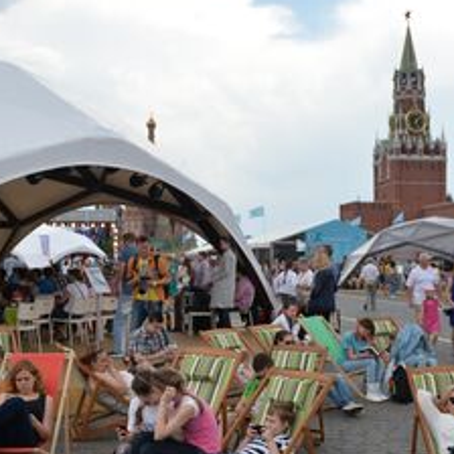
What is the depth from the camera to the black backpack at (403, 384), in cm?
768.4
